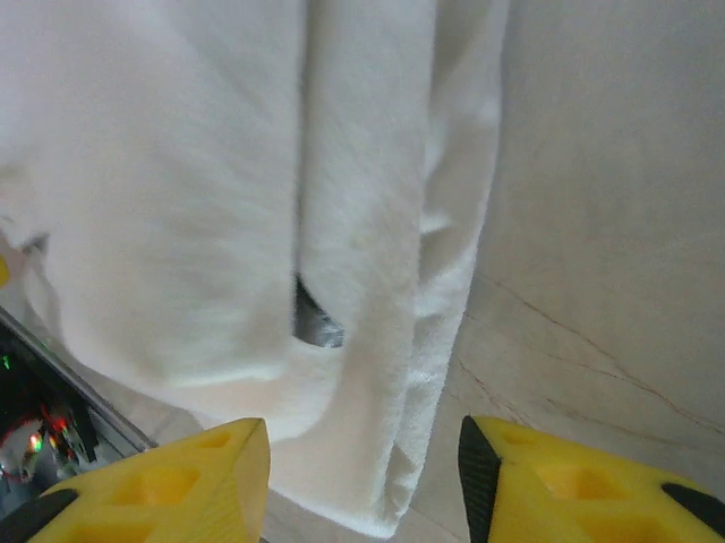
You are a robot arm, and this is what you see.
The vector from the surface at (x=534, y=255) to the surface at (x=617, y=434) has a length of 0.041 meters.
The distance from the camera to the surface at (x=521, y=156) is 0.083 meters.
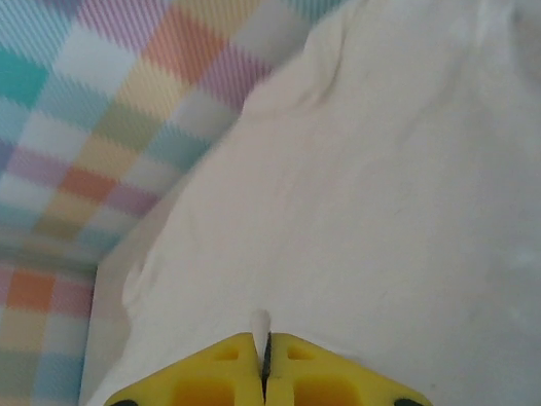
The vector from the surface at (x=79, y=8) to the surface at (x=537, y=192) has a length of 0.514 meters.
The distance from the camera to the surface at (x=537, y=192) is 0.266 meters.
